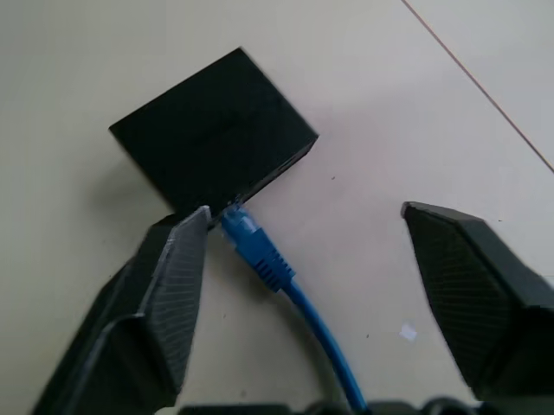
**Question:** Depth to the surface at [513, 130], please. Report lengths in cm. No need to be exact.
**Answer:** Approx. 18 centimeters

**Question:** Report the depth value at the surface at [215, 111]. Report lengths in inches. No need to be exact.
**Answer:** Approx. 5 inches

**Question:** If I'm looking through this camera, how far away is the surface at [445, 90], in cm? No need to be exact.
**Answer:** Approx. 18 centimeters

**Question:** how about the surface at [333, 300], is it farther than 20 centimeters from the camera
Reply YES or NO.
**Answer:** NO

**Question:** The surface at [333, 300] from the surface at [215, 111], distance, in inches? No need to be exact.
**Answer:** Approx. 4 inches

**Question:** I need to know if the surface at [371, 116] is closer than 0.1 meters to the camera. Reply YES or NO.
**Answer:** NO

